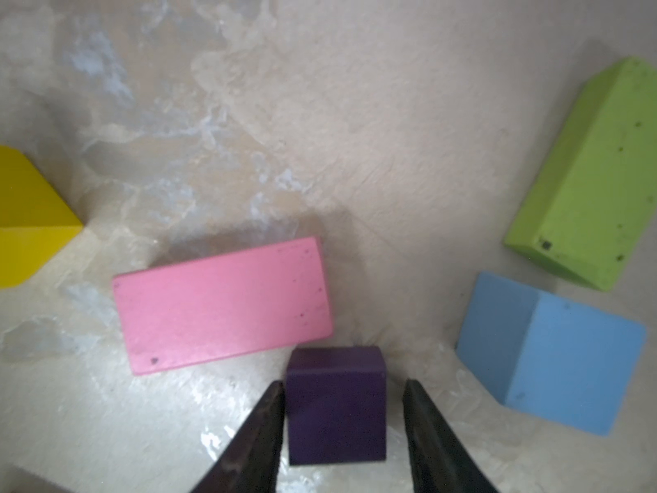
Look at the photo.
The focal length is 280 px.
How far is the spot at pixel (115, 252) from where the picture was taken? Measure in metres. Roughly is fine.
0.10 metres
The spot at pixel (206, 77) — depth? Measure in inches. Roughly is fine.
4 inches
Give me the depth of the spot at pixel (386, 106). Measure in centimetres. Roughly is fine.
9 centimetres
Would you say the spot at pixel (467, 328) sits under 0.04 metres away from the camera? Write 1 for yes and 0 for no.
0
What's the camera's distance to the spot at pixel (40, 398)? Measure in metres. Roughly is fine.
0.10 metres
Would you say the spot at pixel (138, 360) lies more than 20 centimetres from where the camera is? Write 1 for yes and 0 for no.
0
